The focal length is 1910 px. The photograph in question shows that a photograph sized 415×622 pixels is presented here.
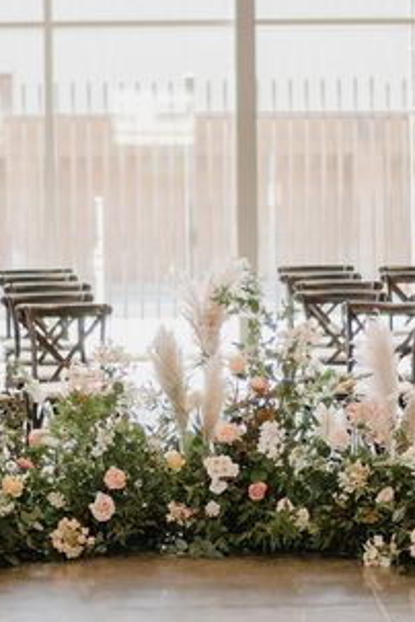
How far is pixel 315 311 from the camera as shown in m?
10.3

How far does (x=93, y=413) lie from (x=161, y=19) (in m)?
7.35

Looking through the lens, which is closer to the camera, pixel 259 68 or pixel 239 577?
pixel 239 577

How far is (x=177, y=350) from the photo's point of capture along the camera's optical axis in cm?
703

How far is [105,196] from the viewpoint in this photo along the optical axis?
46.2ft

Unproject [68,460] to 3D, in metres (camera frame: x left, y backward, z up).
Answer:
(0.51, -7.02, -0.55)

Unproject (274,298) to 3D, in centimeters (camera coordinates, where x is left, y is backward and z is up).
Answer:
(-50, -1442, 9)

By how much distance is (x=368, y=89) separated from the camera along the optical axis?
14117 millimetres

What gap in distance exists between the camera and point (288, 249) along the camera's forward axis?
14.2 meters

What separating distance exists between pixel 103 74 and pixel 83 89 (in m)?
0.18

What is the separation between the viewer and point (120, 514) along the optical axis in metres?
7.01

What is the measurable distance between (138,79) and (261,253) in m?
1.56

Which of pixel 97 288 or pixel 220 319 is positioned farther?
pixel 97 288

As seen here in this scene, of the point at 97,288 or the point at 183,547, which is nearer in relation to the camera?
the point at 183,547

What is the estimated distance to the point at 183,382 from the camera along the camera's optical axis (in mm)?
7013

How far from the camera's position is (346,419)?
22.7ft

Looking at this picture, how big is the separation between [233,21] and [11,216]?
216 cm

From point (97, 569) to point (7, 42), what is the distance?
7.75m

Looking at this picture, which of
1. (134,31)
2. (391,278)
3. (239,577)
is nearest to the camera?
(239,577)

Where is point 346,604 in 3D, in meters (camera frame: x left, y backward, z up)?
(-0.45, -6.15, -0.94)

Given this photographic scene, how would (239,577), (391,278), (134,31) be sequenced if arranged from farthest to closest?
(134,31), (391,278), (239,577)

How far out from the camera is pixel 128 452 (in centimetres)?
703

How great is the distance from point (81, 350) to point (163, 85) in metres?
4.90
